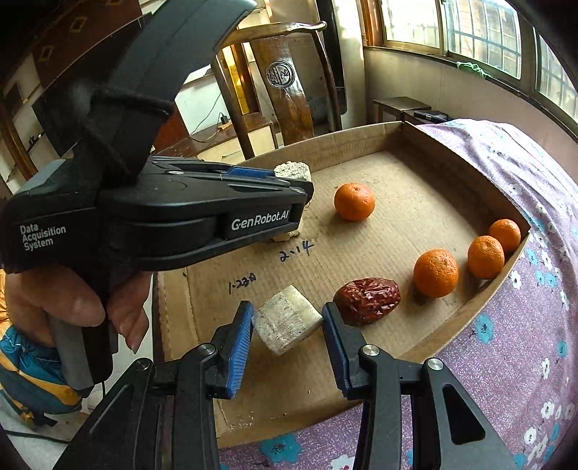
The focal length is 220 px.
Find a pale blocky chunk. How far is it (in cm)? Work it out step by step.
Pixel: (287, 324)
Edge pixels: (260, 339), (309, 301)
Apparent size = √((309 − 260)² + (339 − 301)²) = 62 px
Actual size ≈ 3.1 cm
Depth = focal length × actual size ÷ apparent size = 220 × 3.1 ÷ 62 = 11.0 cm
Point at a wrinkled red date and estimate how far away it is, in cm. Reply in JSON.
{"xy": [367, 300], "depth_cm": 11.8}
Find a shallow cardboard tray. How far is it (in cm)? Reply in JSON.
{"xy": [415, 347], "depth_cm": 11.4}
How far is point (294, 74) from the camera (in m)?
0.56
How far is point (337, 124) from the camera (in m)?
0.74
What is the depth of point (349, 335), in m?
0.09
